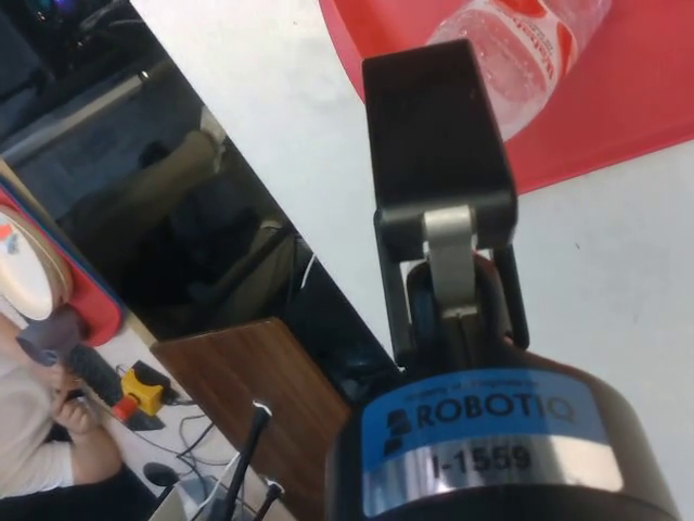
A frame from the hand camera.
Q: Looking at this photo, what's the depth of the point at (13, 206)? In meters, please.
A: About 1.131 m from the camera.
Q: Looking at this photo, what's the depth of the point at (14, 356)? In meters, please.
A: About 1.619 m from the camera.
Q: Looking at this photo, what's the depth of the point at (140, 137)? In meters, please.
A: About 2.122 m from the camera.
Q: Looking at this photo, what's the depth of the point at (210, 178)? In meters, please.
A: About 1.867 m from the camera.
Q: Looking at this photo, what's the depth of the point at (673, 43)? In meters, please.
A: About 0.426 m from the camera.
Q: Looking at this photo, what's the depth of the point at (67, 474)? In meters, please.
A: About 1.754 m from the camera.
